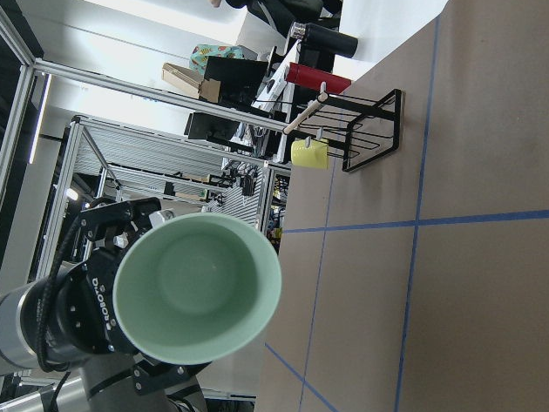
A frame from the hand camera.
Q1. The spot at pixel [396, 385] and the spot at pixel [409, 109]: which of them is farther from the lens?
A1. The spot at pixel [409, 109].

Q2. Where along the depth axis is the spot at pixel [477, 22], counting from the camera?
A2. 645 mm.

Q3. How much distance lies between the spot at pixel [480, 145] and the spot at pixel [477, 22], point to point?
A3. 214 mm.

Q4. Which object has the greater depth, the spot at pixel [548, 254] or the spot at pixel [505, 62]?
A4. The spot at pixel [505, 62].

Q5. What is the depth value of the spot at pixel [475, 40]?
A5. 644 mm.

Q6. Is the spot at pixel [480, 145] more distant from the camera than 300 mm? Return a boolean.
A6. True

